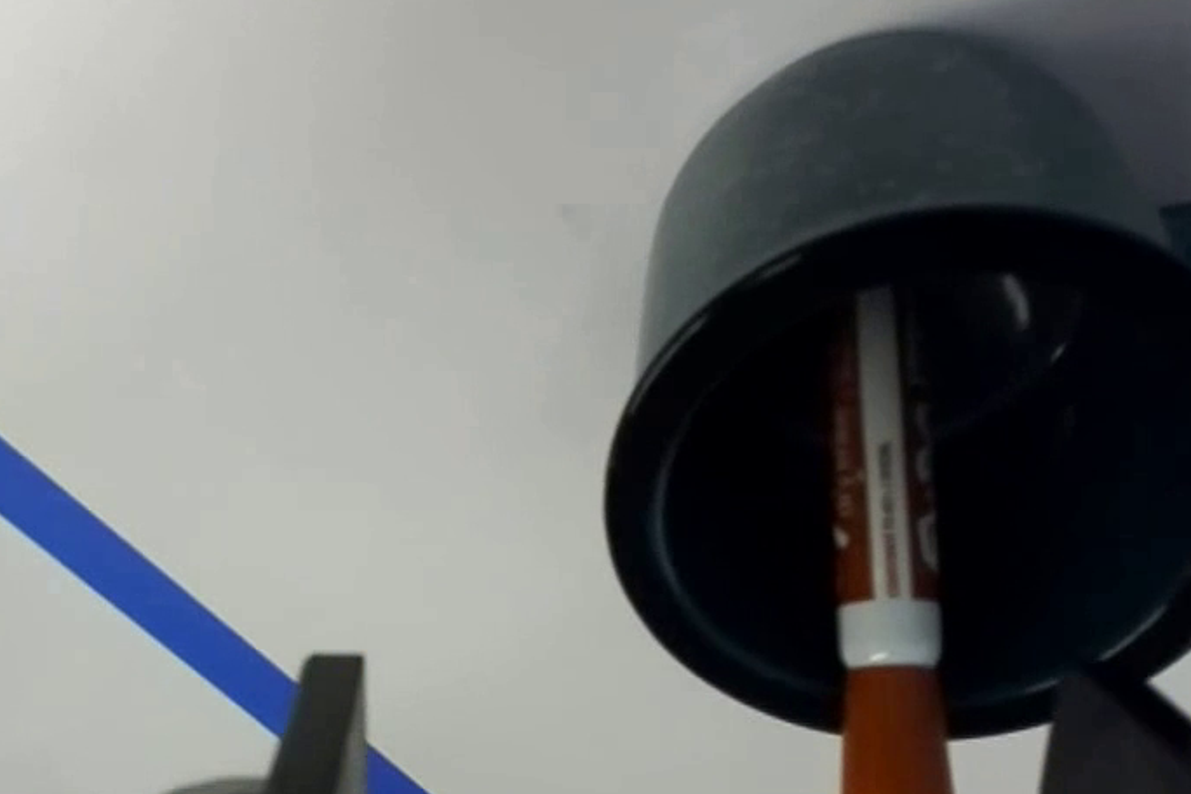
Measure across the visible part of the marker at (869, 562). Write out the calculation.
Real size ~ 1.7 cm
Opposite edges: (834, 564), (933, 561)
Size in the image = sqrt((933 - 834)**2 + (564 - 561)**2) = 99 px
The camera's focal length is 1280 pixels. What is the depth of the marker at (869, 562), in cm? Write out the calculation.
Depth = focal length * real size / size in the image = 1280 * 1.7 / 99 = 22.0 cm
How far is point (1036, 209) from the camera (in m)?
0.179
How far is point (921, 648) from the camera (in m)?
0.222
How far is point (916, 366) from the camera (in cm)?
23.4
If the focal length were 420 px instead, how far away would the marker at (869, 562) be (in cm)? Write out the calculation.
Depth = focal length * real size / size in the image = 420 * 1.7 / 99 = 7.2 cm
